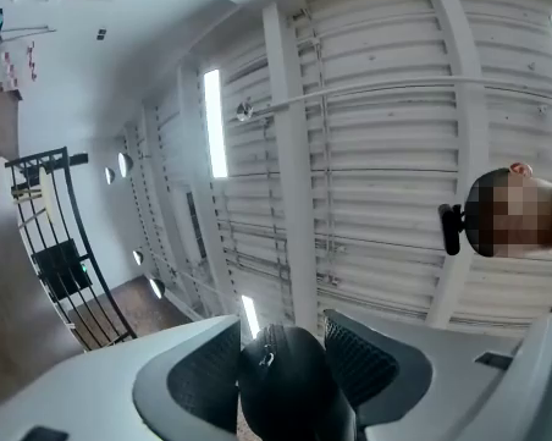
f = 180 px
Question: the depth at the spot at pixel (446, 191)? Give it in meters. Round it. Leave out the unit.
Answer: 1.23

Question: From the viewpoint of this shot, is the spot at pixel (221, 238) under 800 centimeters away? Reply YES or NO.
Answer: YES

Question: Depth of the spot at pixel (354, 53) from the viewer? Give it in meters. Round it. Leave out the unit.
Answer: 1.27

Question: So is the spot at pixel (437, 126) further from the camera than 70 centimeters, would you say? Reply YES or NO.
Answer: YES

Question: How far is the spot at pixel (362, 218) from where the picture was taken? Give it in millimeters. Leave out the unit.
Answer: 1776

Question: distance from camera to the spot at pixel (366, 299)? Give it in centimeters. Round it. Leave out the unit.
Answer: 202

